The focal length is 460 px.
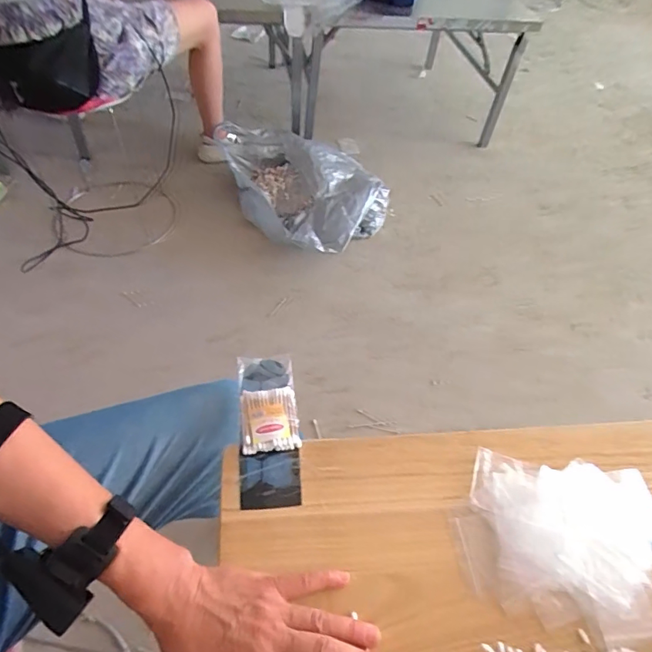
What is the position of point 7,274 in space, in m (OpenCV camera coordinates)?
(-0.817, -0.133, 1.181)

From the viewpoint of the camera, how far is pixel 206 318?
122.0cm

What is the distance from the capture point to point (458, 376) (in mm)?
1158

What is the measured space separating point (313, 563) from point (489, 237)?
1.317 metres

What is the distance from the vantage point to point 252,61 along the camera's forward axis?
85.51 inches

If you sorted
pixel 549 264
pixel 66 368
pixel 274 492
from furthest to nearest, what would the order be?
pixel 549 264 > pixel 66 368 > pixel 274 492

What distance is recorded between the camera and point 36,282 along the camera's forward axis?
1.189m

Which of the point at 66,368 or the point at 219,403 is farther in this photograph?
the point at 66,368

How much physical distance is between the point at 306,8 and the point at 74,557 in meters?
1.492

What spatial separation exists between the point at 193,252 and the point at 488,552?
116.8 centimetres

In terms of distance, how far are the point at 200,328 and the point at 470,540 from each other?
2.966 feet

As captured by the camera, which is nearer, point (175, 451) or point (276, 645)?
point (276, 645)

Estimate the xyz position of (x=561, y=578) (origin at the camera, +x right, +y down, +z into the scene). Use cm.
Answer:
(21.4, 23.0, 41.9)

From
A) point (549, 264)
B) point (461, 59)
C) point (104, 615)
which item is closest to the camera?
point (104, 615)

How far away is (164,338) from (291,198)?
599mm

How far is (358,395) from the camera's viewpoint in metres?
1.110

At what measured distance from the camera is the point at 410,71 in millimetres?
2191

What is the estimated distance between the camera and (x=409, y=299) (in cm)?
132.4

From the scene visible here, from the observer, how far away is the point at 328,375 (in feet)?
3.777

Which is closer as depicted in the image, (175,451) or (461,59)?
(175,451)

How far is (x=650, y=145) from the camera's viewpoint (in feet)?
6.192

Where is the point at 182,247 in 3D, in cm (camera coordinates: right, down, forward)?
(-43.1, -23.5, 137.9)

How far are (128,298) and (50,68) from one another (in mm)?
541
